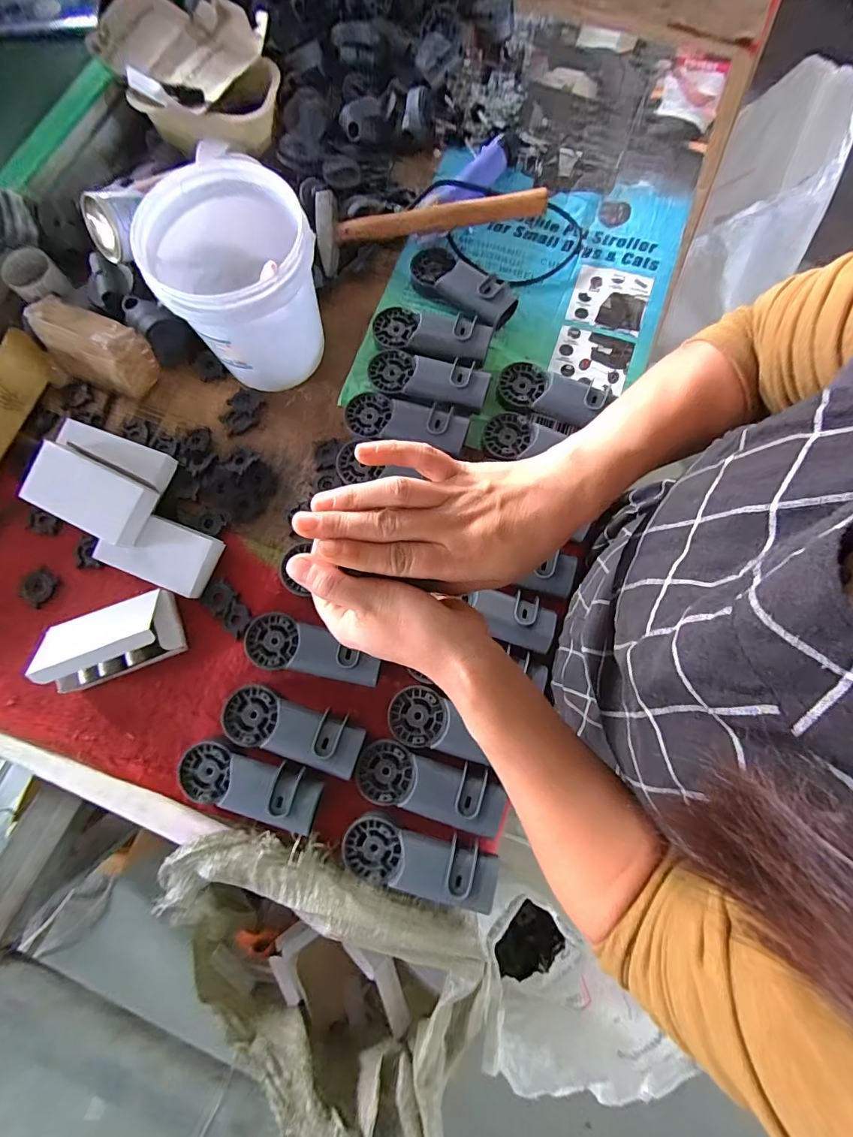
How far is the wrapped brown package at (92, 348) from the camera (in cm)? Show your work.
Endpoints: (24, 318), (161, 371)
Real span: about 18.7 cm
Apparent span = sqrt((161 - 24)^2 + (371 - 318)^2) = 147 px
Focal length: about 440 px
Distance = focal length * real span / apparent span = 440 * 18.7 / 147 = 56.0 cm
